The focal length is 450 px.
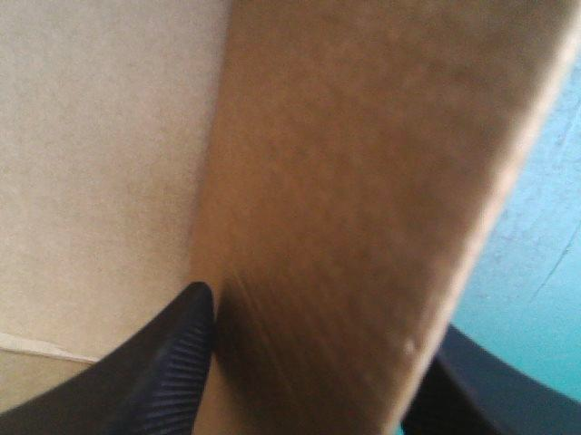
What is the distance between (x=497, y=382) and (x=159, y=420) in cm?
5.7

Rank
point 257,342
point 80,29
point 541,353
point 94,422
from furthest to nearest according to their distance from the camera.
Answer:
point 541,353
point 80,29
point 257,342
point 94,422

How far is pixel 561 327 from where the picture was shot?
19.2cm

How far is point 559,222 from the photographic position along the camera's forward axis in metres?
0.181

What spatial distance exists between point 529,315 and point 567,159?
0.219 feet

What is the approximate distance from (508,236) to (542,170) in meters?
0.029

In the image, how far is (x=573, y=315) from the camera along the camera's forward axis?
19.1 centimetres

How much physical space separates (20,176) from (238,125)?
9.4 cm

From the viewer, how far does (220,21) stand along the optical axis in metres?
0.162

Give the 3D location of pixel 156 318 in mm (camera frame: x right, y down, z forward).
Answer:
(-29, 26, 97)

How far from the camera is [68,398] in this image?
0.226 feet

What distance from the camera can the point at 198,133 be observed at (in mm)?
170

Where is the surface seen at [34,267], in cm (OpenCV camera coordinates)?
(-10.3, 2.9, 18.2)

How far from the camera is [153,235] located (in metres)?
0.179

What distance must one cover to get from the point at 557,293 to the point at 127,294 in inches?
7.01

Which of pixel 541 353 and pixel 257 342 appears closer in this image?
pixel 257 342

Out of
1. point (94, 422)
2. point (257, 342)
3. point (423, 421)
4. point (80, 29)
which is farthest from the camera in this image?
point (80, 29)

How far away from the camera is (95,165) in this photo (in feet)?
0.568

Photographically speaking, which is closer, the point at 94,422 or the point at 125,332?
the point at 94,422

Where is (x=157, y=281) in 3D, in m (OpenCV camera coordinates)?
(-0.054, 0.035, 0.184)

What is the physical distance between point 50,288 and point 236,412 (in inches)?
4.03

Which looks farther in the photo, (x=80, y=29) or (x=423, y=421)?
(x=80, y=29)

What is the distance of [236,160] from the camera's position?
14.1 cm
